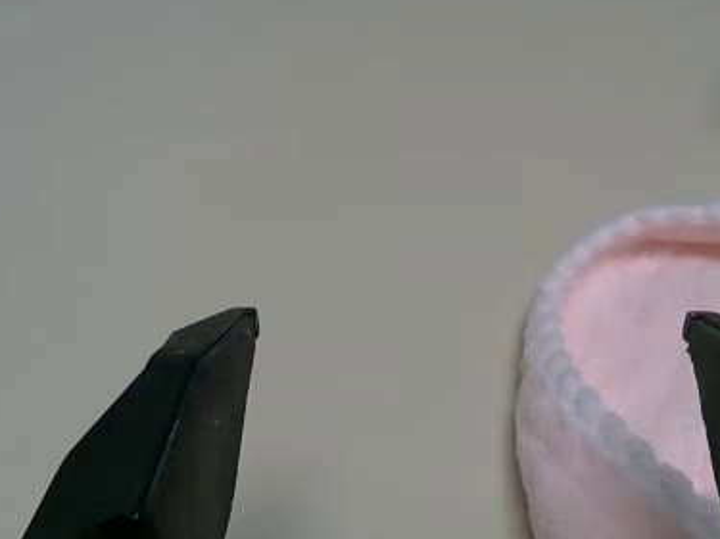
how far away is the surface at 607,459 from the camera in this shot
I need it in centimetres. Answer in JSON. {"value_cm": 17.0}
Quick one: depth of the surface at 356,20? I need it in centimetres. Answer in JSON. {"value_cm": 38.8}
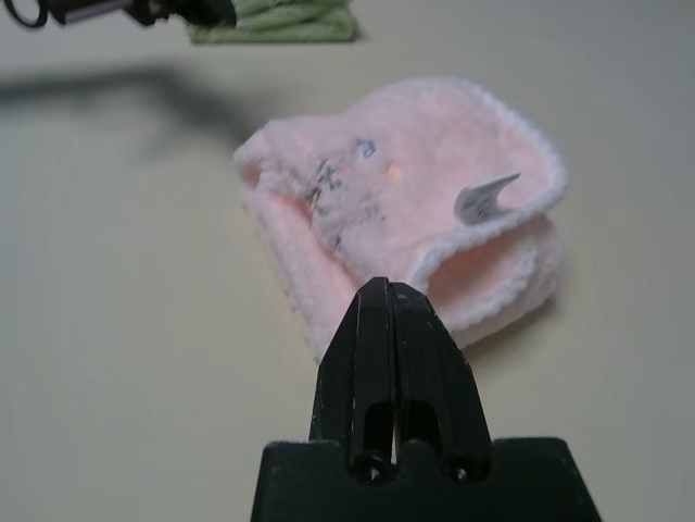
how far away is the surface at 266,337 from the camera in this shot
I need it in centimetres. Answer in JSON. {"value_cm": 19.7}
Quick one: depth of the surface at 565,340? I need it in centimetres. Answer in JSON. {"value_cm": 21.3}
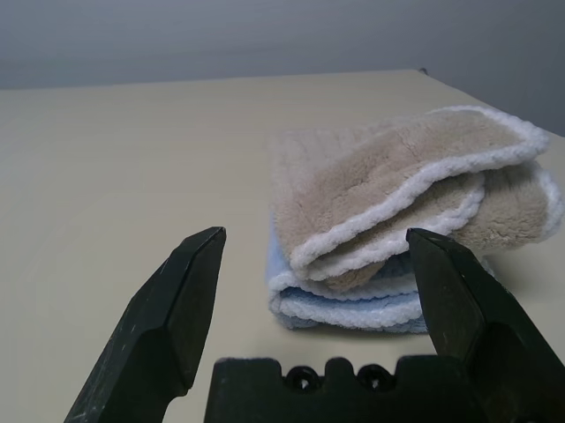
how far away is the surface at 295,254 from the camera in this shot
I need it in centimetres. Answer in JSON. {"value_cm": 14.1}
Quick one: depth of the surface at 387,46? I need it in centimetres. Answer in JSON. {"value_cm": 97.1}
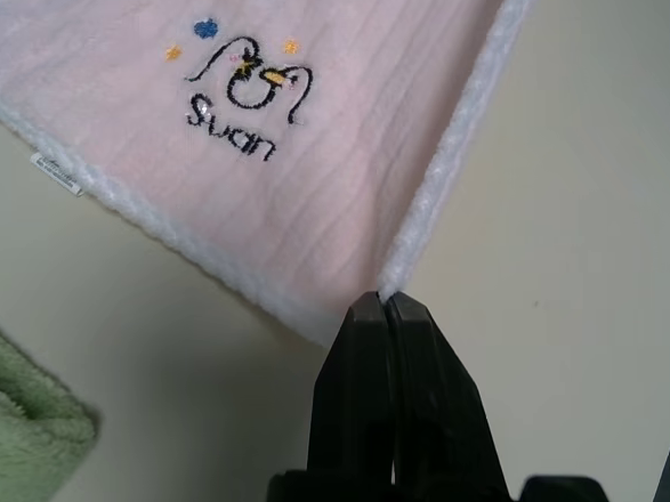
how far away is the surface at 35,86 from the camera in this shot
I need it in centimetres. Answer in JSON. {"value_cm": 17.6}
Quick one: depth of the surface at 161,175? I need it in centimetres. Answer in JSON. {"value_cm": 17.4}
